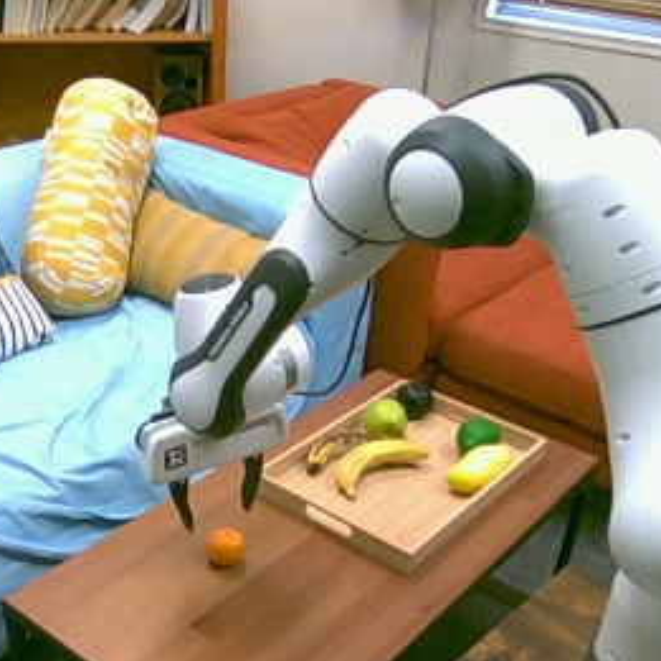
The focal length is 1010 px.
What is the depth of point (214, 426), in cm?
108.3
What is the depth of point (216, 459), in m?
1.293
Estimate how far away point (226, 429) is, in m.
1.086
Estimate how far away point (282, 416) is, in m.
1.296
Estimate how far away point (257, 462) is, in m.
1.335
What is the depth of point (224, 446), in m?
1.287
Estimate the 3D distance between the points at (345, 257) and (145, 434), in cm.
39.2
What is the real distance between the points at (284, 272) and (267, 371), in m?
0.166
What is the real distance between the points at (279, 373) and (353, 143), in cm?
29.7
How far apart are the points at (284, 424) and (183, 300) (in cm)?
24.0
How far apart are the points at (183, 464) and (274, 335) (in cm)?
32.1
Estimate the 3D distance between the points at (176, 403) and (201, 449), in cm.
18.1
